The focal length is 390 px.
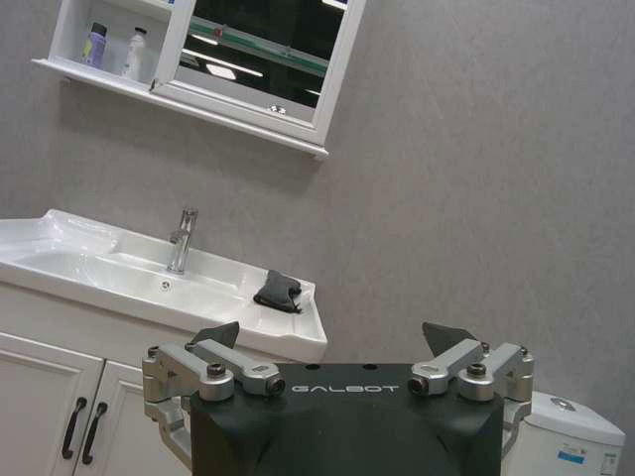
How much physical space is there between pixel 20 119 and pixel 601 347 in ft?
6.313

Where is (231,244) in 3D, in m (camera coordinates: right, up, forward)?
(-0.243, -0.014, 1.159)

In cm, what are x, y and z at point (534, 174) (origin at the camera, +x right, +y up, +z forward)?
(69.2, 20.5, 119.9)

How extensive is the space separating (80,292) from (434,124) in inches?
40.18

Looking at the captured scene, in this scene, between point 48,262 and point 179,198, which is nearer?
point 48,262

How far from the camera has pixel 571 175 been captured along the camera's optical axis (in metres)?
1.207

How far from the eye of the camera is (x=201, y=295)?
1.040 meters

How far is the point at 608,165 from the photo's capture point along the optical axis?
1.213 m

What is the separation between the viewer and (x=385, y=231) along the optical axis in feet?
3.893

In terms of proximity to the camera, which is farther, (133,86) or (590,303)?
(590,303)

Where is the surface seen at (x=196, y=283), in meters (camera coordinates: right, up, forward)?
(-0.315, -0.118, 1.048)

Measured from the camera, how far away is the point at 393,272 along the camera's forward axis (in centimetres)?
119.9

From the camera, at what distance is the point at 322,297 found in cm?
119.2

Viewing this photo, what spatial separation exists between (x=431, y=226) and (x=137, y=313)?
866 millimetres

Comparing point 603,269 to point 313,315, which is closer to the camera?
point 313,315

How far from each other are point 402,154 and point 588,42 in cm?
67.4

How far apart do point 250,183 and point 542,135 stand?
91.2 centimetres

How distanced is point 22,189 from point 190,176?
0.486m

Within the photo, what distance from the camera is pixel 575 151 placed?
1.202 meters

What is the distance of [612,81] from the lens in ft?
3.913

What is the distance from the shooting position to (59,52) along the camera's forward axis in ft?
3.275
